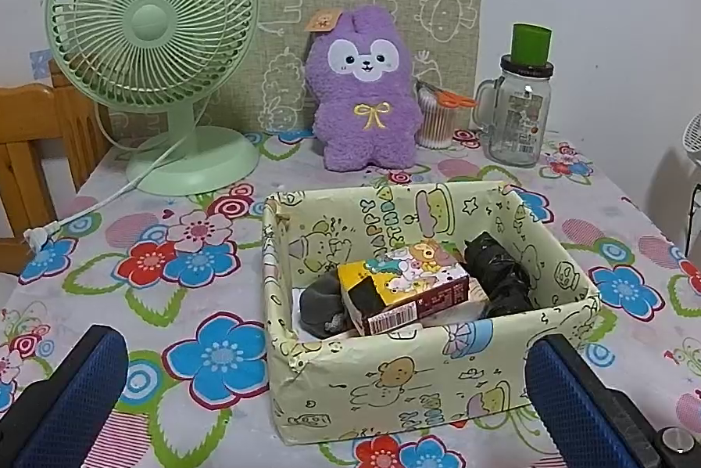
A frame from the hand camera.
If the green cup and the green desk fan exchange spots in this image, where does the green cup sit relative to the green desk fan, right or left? Left.
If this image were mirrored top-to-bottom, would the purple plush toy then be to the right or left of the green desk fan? Right.
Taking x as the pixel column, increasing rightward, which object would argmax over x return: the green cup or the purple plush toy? The green cup.
